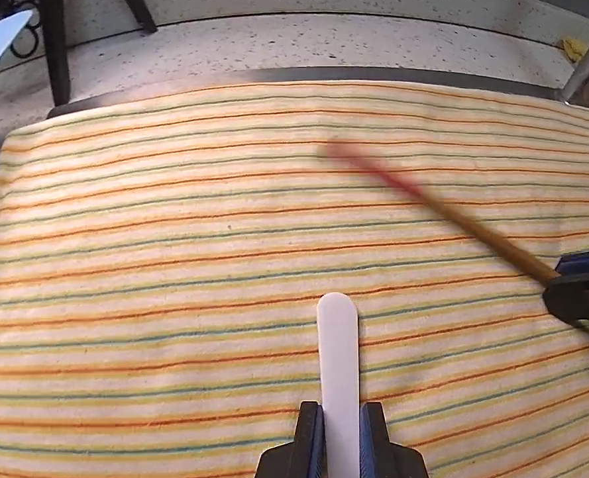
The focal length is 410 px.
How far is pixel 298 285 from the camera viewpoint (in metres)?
0.142

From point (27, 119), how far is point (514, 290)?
32.4 centimetres

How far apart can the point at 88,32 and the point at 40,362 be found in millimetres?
299

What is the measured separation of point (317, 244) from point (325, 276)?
1.3cm

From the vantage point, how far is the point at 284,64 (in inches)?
10.91

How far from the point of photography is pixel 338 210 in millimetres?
160

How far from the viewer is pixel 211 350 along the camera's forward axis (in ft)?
0.421

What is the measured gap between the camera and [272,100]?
0.625ft

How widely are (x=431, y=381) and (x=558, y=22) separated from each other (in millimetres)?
425

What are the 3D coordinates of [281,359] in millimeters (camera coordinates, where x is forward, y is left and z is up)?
(128, 4, -39)

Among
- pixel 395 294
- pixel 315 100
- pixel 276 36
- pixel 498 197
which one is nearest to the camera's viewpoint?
pixel 395 294

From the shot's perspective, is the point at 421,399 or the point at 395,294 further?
the point at 395,294

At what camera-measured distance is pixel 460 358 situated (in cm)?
12.9

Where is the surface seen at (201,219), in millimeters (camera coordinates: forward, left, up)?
(155, 36, 8)

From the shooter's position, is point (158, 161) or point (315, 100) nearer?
point (158, 161)

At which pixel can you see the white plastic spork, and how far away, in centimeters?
(340, 373), 12.4 centimeters

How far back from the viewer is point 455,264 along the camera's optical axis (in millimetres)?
149

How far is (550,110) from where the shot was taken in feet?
0.695
